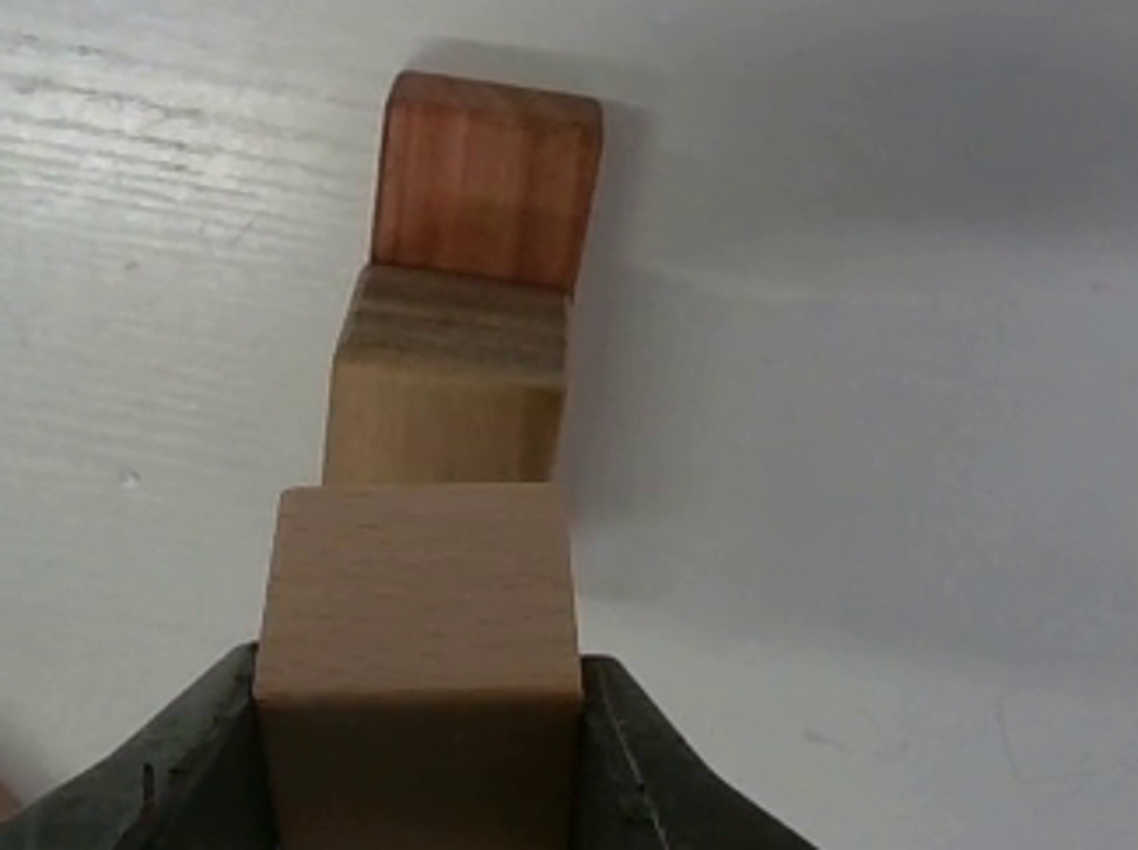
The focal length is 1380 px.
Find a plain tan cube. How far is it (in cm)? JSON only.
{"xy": [421, 645], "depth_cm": 13.0}
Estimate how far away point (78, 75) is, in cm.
19.7
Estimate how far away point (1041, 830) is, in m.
0.268
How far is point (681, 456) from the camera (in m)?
0.227
